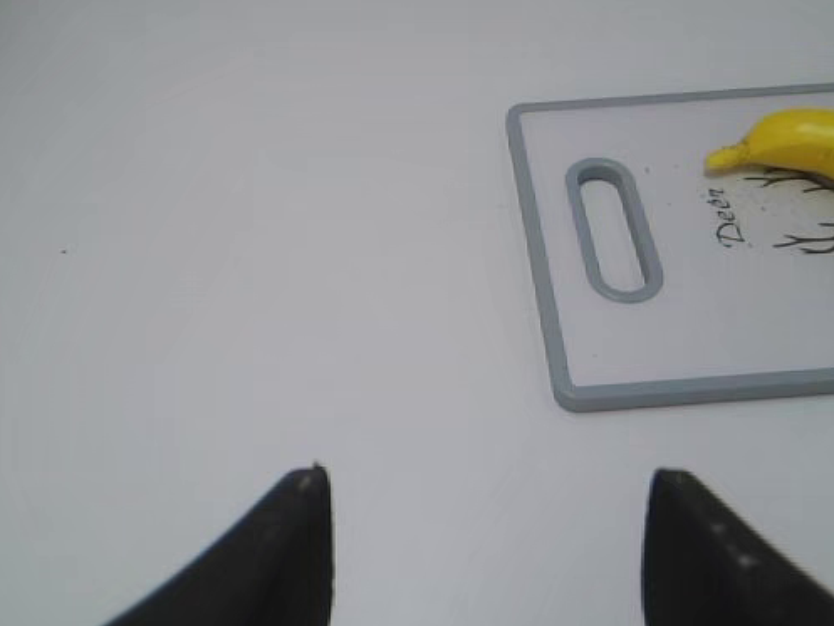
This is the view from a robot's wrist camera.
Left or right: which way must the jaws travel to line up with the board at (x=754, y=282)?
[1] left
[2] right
[2] right

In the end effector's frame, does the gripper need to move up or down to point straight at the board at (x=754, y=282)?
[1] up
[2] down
[2] down

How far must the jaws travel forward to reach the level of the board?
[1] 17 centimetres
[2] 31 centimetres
[2] 31 centimetres

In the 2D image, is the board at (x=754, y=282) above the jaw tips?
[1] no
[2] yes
[2] yes

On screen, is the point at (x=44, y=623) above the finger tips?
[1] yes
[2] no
[2] no

